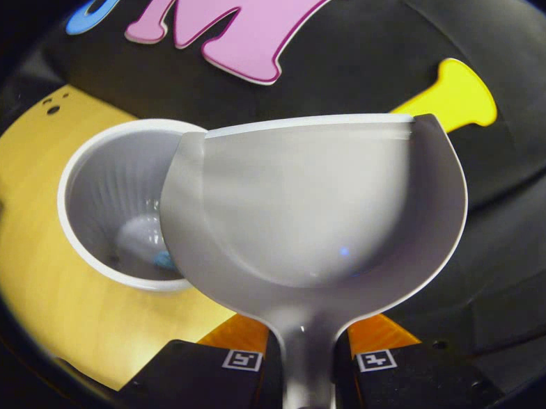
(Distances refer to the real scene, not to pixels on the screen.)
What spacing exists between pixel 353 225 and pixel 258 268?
0.253 ft

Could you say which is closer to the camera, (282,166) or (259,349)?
(259,349)

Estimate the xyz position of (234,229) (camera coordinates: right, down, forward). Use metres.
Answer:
(-0.030, 0.022, 0.167)

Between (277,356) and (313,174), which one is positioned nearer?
(277,356)

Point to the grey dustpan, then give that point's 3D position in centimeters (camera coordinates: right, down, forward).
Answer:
(318,207), at (3.2, 0.3, 15.6)

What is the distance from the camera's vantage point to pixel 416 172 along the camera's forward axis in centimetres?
14.0

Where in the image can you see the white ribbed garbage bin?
[109,200]

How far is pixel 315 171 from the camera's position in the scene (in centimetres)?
15.8

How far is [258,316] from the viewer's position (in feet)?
0.357

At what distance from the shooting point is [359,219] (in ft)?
0.486

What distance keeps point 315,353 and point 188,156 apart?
0.178 metres

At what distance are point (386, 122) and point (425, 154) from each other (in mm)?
41

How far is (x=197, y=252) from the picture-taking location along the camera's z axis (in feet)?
0.481

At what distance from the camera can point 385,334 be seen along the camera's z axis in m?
0.081

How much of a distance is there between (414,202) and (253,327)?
141mm

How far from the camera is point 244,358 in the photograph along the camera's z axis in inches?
2.67

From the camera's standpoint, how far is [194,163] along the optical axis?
175 mm

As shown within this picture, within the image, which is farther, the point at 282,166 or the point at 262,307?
the point at 282,166

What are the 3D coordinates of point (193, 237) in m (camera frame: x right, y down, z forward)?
(-0.058, 0.027, 0.153)
